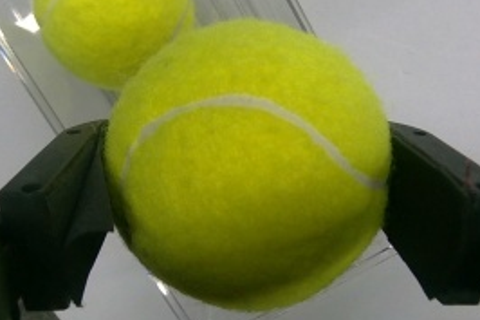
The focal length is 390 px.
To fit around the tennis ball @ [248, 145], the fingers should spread 6.6 cm.
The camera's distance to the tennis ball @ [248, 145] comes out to 7.7 cm.
